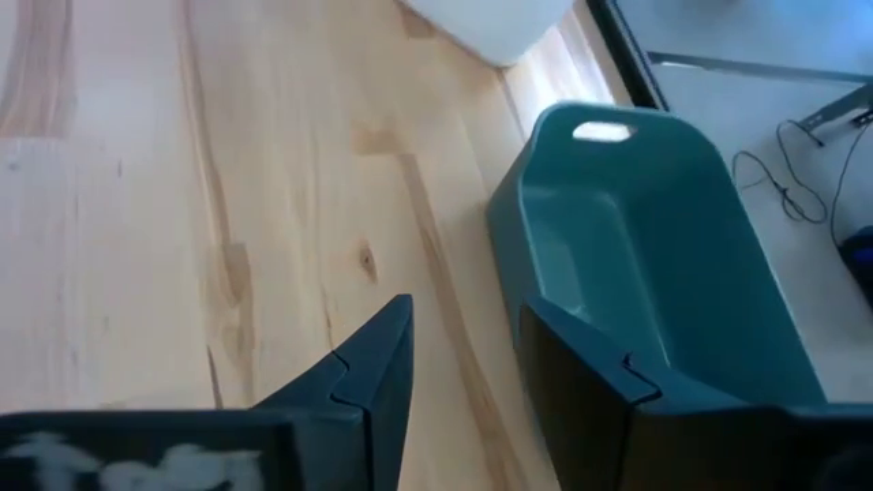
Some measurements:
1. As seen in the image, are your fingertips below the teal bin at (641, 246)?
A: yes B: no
A
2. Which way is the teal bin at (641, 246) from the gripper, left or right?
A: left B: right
B
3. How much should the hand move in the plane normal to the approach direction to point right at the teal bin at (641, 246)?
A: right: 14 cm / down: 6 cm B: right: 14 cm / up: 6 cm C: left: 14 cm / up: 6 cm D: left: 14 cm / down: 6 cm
A
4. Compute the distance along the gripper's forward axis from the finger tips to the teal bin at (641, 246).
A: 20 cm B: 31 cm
A
